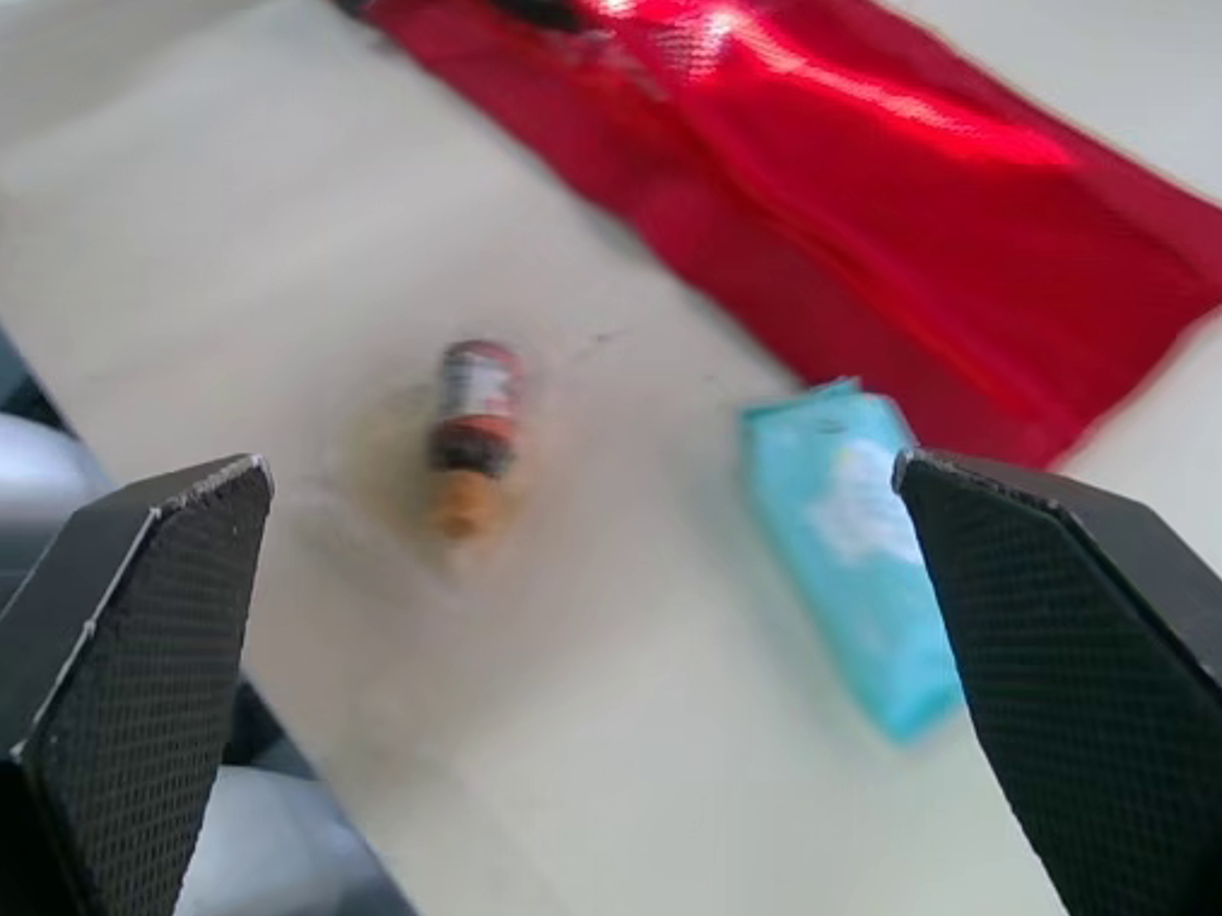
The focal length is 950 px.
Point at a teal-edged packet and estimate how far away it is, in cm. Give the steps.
Location: (823, 447)
Opposite edges: (815, 392), (888, 734)
Size in pixels = sqrt((888 - 815)**2 + (734 - 392)**2) = 350 px
True size ~ 9.8 cm
Depth = focal length * true size / size in pixels = 950 * 9.8 / 350 = 26.6 cm
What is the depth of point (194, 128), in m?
0.379
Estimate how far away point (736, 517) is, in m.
0.280
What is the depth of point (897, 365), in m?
0.302
